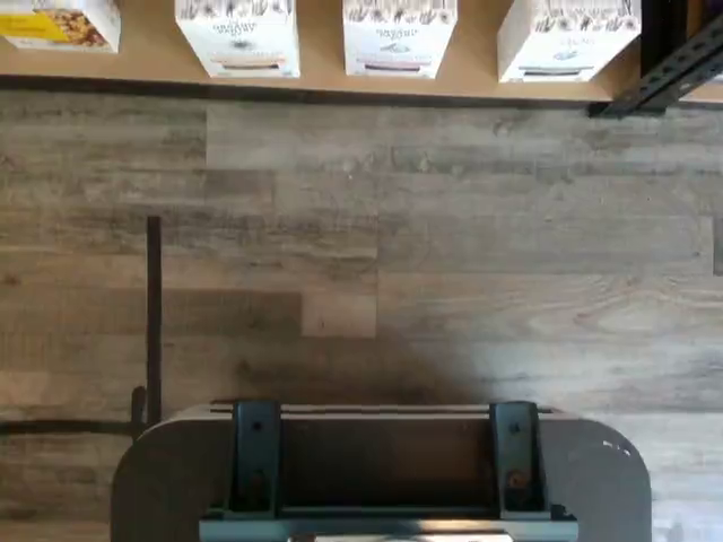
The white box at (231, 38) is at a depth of 77.4 centimetres.
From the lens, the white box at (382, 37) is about 77.0 centimetres away.
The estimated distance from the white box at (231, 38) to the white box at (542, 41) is 35.0 centimetres.
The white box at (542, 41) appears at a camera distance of 76.3 centimetres.
